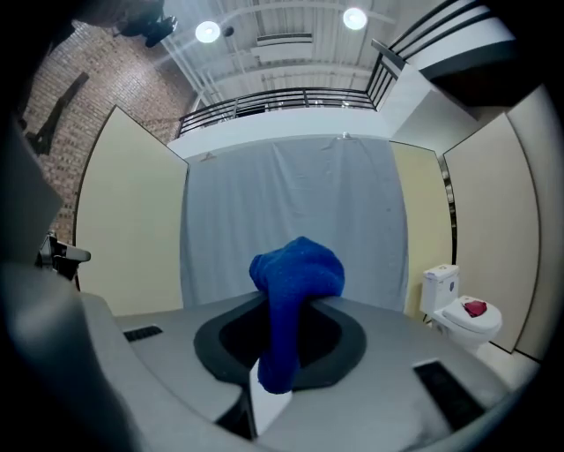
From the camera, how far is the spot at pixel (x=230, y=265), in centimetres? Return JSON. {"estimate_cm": 96.0}
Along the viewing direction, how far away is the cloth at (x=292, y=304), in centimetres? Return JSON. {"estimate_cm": 8.2}
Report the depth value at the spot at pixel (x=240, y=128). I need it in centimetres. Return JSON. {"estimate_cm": 188.9}
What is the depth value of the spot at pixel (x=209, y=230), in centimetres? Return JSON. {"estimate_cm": 102.5}
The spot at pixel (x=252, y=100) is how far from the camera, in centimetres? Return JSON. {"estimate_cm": 238.4}
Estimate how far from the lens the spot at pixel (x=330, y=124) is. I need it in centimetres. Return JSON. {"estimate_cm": 179.9}
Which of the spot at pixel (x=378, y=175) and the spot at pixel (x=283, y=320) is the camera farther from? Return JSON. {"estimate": "spot at pixel (x=378, y=175)"}
